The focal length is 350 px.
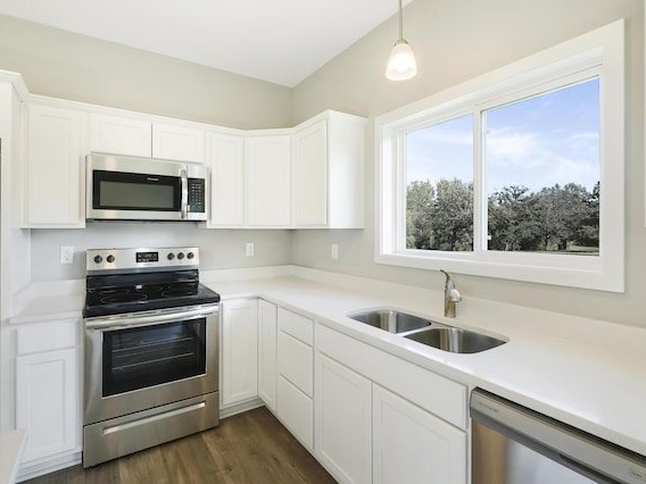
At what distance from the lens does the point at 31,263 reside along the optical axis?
233cm

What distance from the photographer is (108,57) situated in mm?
2608

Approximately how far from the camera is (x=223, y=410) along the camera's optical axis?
98.5 inches

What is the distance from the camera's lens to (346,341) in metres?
1.71

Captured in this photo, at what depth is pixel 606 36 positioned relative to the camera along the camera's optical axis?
1.36m

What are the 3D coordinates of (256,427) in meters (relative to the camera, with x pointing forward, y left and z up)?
(2.41, 0.47, -1.30)

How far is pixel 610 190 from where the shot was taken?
137 cm

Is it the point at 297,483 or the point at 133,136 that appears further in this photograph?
the point at 133,136

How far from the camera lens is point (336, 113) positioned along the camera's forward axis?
8.01ft

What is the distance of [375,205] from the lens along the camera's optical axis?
97.4 inches

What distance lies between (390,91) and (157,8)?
1.63 m

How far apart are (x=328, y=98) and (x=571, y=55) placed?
6.08ft

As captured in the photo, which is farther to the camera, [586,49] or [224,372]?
[224,372]

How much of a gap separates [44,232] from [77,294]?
49 centimetres

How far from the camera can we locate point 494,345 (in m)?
1.58

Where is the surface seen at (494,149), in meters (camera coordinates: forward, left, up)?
(1.91, -0.93, 0.51)

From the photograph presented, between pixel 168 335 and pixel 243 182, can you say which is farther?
pixel 243 182

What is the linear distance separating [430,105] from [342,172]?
0.73m

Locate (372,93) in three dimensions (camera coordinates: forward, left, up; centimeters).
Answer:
(250, -35, 107)

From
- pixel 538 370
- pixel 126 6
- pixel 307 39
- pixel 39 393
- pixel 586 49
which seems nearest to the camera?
pixel 538 370

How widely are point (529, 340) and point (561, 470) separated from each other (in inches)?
24.1

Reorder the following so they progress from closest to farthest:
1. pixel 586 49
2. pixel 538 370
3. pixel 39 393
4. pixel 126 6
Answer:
pixel 538 370 < pixel 586 49 < pixel 39 393 < pixel 126 6

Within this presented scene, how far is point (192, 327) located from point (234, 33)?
2134mm
